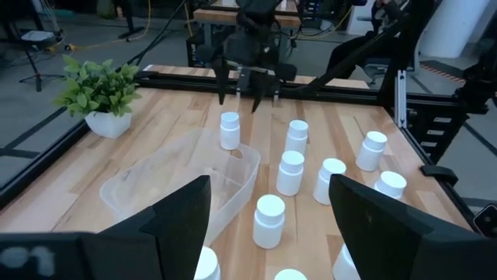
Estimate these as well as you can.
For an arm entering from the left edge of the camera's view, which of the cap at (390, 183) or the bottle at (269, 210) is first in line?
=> The bottle
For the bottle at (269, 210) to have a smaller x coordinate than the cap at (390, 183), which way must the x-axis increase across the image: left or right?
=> Right
